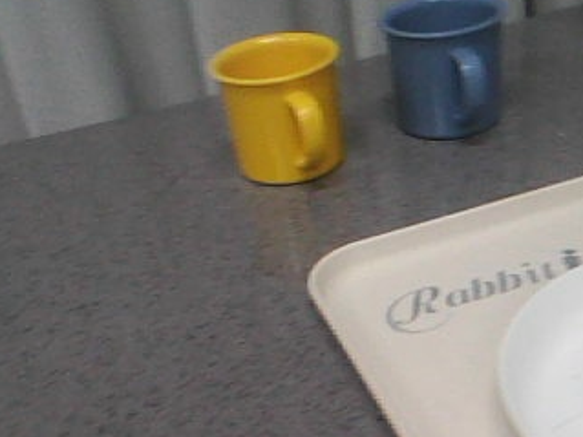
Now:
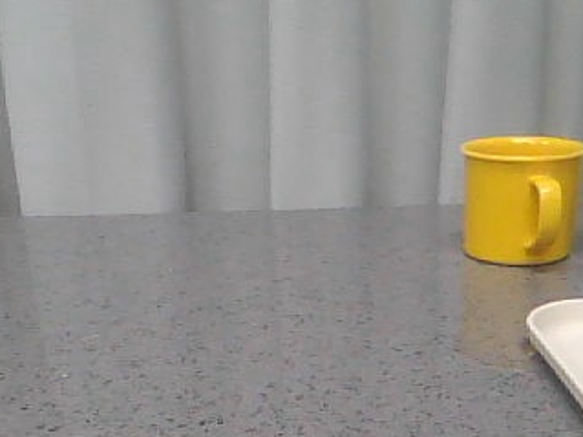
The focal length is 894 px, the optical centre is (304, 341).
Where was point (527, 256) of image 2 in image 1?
[302, 174]
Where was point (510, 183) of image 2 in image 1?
[268, 107]
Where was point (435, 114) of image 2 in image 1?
[182, 1]
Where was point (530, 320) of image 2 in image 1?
[312, 282]
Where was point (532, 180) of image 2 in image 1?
[288, 100]
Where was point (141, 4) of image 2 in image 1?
out of view
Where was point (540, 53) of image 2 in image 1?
out of view
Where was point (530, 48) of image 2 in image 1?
out of view
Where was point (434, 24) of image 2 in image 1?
out of view
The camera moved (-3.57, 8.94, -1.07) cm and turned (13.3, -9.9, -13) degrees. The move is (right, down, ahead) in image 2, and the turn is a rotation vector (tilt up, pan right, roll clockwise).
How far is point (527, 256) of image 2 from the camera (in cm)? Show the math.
Same point in image 1: (302, 174)
Lens distortion: small
Corrected for the turn = (302, 174) rotated by (-13.3, 9.9, 13) degrees = (471, 403)
Shift in y = 403 - 256 = 147 px
Pixels from centre = 403 - 341 = 62 px
Depth = (focal length * move down - pixels from centre * move ahead) / shift = (894 * 8.94 - 62 * (-1.07)) / 147 = (7992.36 - (-66.34)) / 147 = 8058.7 / 147 = 54.8 cm
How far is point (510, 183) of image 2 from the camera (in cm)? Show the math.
Same point in image 1: (268, 107)
Lens distortion: small
Corrected for the turn = (268, 107) rotated by (-13.3, 9.9, 13) degrees = (451, 332)
Shift in y = 332 - 183 = 149 px
Pixels from centre = 332 - 341 = -9 px
Depth = (focal length * move down - pixels from centre * move ahead) / shift = (894 * 8.94 - (-9) * (-1.07)) / 149 = (7992.36 - 9.63) / 149 = 7982.73 / 149 = 53.6 cm
